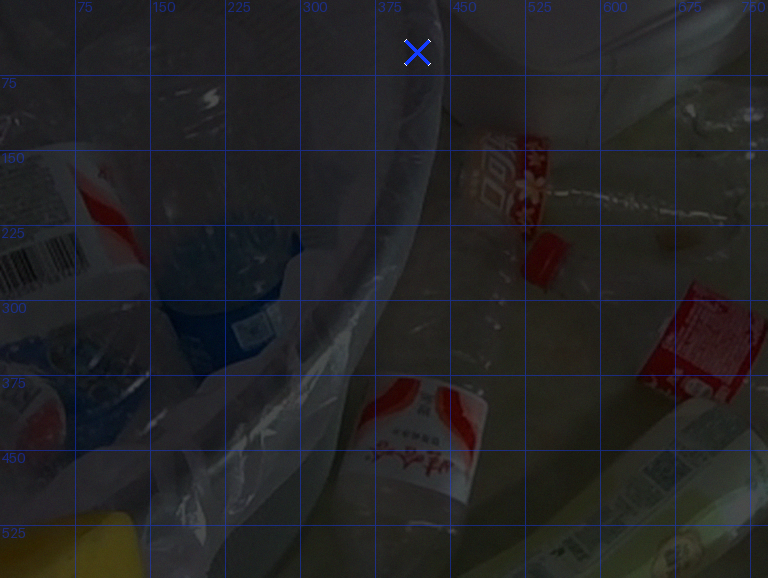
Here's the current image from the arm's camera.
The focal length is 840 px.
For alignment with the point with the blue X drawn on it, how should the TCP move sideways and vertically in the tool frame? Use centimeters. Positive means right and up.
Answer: [-2.0, +1.7]
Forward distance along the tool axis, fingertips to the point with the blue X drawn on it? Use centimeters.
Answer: 12.1
